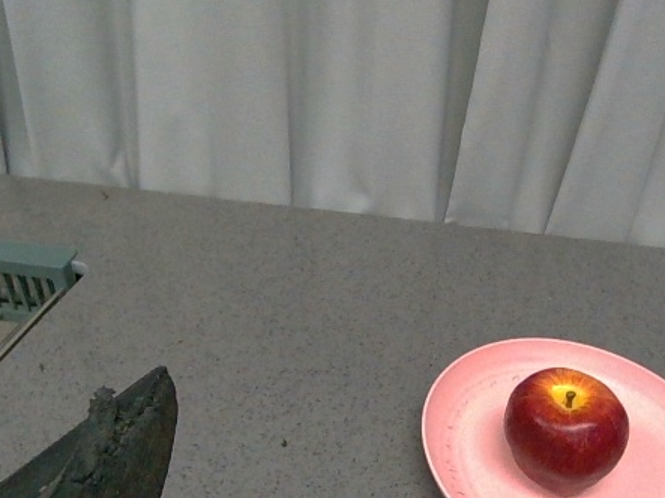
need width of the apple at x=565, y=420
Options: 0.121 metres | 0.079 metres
0.079 metres
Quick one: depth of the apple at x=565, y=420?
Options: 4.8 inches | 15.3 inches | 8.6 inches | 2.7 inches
15.3 inches
